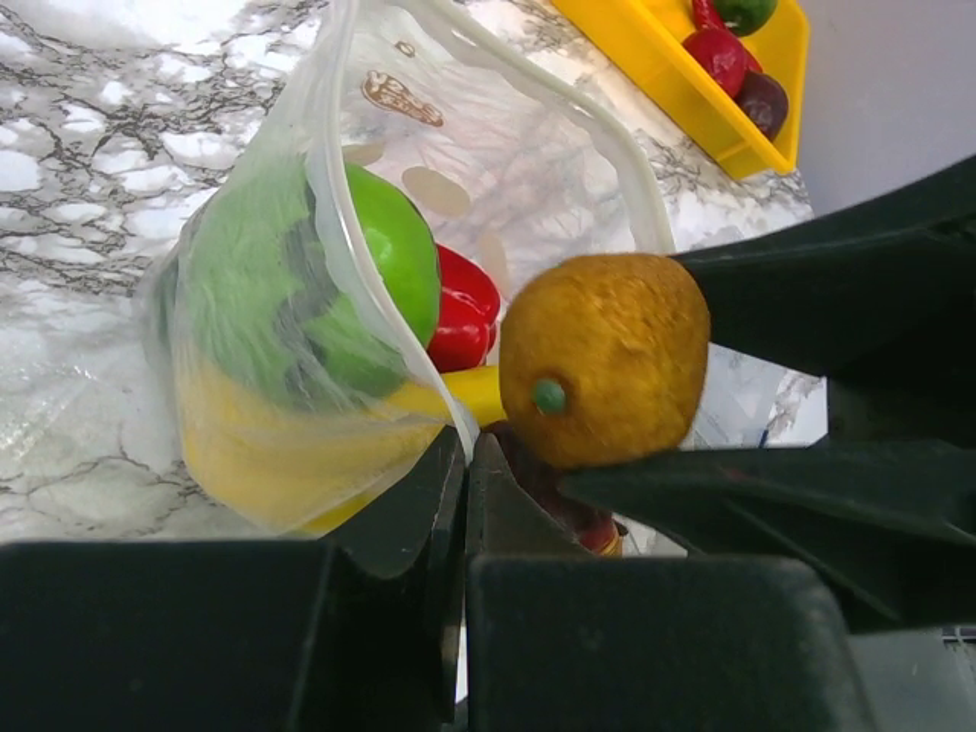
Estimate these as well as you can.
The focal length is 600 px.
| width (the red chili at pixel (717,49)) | 1.7 inches |
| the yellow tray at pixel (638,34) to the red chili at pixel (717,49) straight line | 3.6 inches |
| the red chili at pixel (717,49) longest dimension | 2.5 inches |
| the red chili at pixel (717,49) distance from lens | 22.3 inches |
